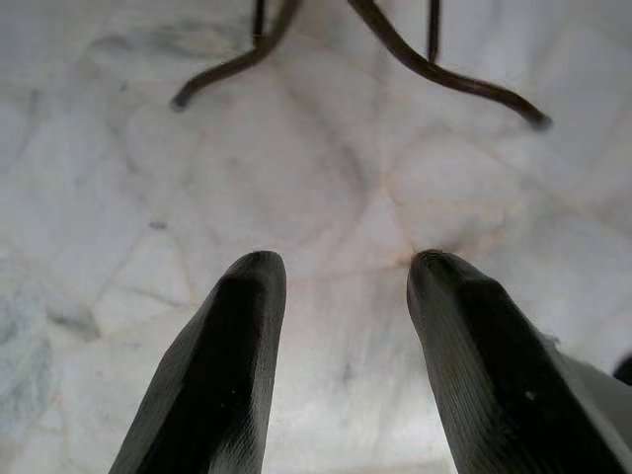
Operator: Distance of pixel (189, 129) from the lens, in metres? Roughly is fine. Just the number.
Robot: 0.81
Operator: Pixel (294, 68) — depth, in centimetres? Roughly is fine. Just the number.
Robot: 80
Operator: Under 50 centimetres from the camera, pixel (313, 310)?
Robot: nope
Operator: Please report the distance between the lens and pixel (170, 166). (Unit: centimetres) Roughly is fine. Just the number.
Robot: 80
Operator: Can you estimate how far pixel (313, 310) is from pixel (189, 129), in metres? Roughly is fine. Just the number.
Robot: 0.44
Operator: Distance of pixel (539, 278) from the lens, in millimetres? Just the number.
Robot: 640
